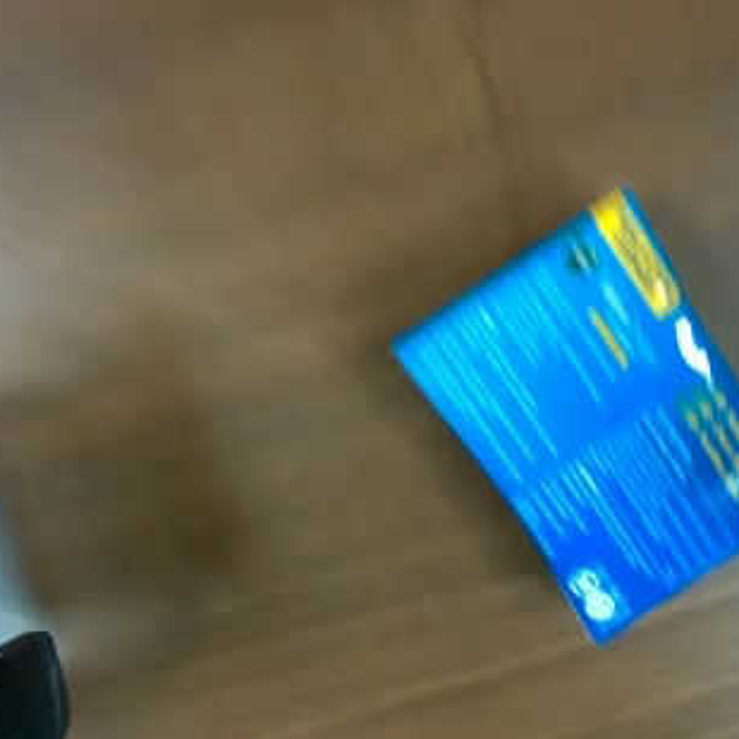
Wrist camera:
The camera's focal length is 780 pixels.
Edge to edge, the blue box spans 7.5 cm.
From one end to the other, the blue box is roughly 11.1 cm.
